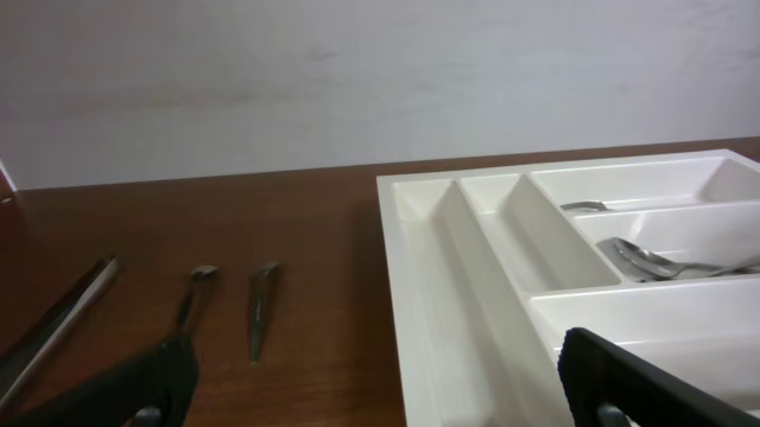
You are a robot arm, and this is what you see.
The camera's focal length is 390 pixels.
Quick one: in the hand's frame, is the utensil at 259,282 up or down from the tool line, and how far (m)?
Move 0.156 m down.
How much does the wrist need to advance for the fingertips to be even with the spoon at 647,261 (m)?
0.235 m ahead.
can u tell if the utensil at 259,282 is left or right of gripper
Looks like left.
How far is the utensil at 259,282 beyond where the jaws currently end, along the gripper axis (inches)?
I'd say 9.5 in.
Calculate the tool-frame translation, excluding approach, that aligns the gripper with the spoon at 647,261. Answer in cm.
Shift 25.2 cm right and 12.7 cm down.
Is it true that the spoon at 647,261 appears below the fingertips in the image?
No.
